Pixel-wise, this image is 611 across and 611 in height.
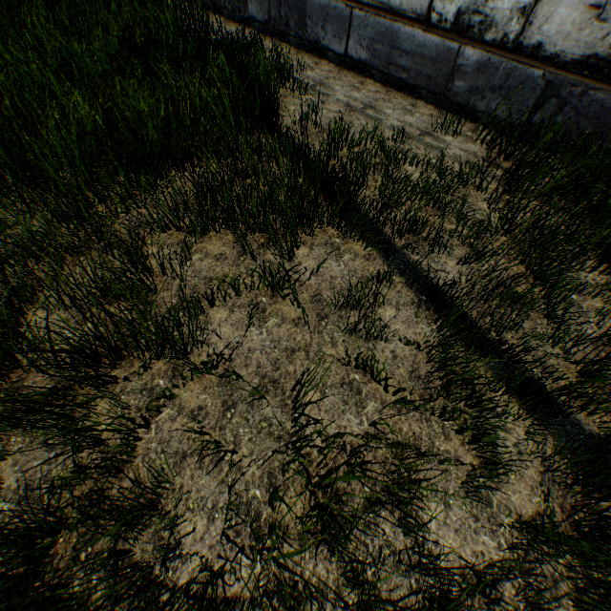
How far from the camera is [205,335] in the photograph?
94.5 inches

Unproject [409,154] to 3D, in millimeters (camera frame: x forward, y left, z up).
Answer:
(3988, -1352, 1975)

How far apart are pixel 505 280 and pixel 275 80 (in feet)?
14.0

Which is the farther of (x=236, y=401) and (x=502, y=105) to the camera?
(x=502, y=105)

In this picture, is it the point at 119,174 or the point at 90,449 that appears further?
the point at 119,174

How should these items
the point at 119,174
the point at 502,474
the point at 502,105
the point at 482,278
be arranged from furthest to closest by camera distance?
the point at 502,105
the point at 119,174
the point at 482,278
the point at 502,474

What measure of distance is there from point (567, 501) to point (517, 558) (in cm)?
83

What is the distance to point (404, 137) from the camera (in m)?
4.20

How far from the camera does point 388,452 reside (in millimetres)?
2010

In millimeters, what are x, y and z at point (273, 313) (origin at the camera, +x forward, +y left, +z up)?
(2545, 266, -68)

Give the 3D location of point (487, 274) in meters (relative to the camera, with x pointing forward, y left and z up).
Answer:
(2.79, -1.66, 0.28)

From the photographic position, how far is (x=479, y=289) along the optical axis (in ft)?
9.21

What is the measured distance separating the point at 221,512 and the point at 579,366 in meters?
2.86

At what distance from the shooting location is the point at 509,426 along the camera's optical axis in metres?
2.15

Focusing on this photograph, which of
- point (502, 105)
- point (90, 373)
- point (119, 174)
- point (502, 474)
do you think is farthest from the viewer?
point (502, 105)

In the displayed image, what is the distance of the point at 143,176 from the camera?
3.06 metres

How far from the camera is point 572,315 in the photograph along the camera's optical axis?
8.88 ft

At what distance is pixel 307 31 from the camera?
17.6ft

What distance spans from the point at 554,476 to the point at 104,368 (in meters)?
3.15

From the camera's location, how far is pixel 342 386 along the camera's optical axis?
224cm

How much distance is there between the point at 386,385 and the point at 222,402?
3.70 feet

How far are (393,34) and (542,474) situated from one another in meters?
5.70

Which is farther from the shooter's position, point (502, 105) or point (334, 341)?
point (502, 105)
